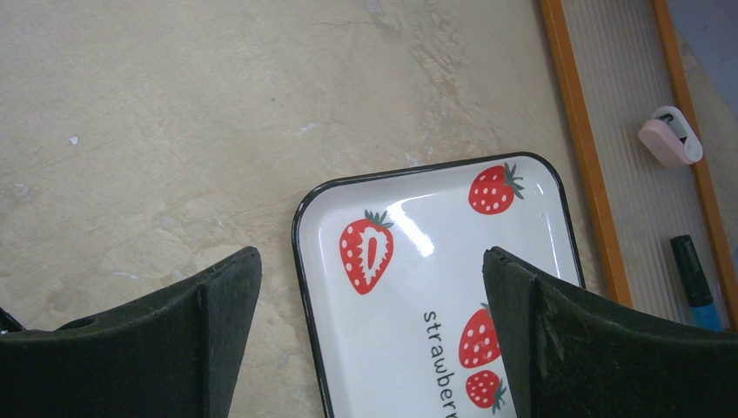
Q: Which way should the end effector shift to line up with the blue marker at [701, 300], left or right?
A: right
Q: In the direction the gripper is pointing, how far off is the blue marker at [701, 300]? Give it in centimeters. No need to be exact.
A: 9 centimeters
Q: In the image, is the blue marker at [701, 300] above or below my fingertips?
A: below
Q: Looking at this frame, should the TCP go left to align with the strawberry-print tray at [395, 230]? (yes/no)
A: no
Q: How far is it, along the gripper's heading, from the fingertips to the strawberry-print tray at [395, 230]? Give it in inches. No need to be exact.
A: 4 inches
